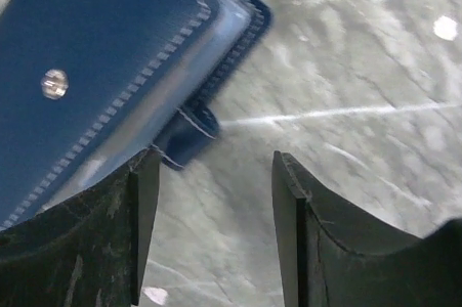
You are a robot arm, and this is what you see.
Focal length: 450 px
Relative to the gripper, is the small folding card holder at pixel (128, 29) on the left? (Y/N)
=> Y.
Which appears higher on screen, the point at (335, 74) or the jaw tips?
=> The point at (335, 74).
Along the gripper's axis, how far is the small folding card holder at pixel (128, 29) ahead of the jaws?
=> 11 mm.
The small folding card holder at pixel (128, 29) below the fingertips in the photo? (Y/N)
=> N.
